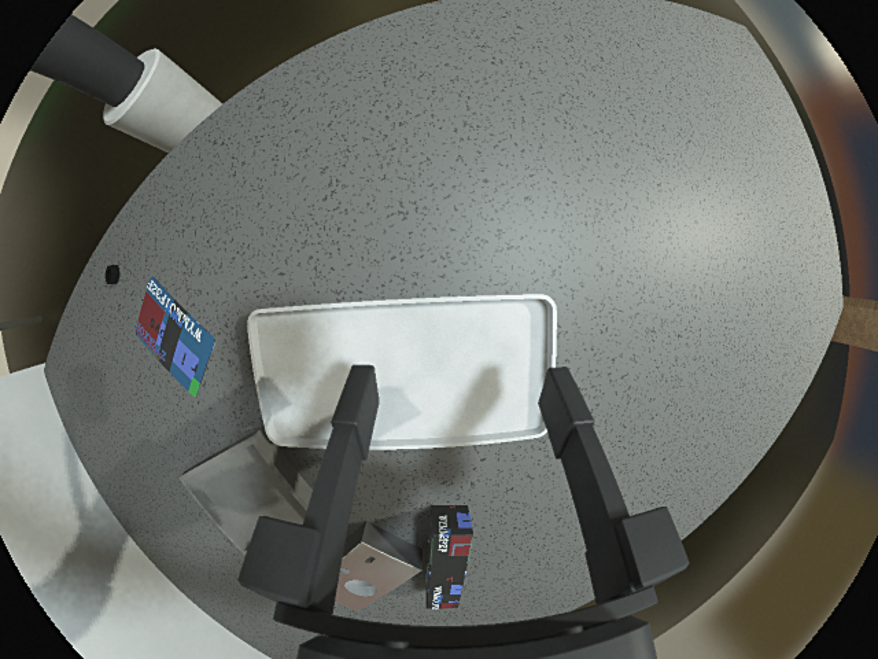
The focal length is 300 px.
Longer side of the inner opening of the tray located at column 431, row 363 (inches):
7
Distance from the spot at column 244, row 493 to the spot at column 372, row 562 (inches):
4
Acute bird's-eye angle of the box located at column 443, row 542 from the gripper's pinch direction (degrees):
88
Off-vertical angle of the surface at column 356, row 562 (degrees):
89
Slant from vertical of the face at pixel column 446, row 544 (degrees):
90
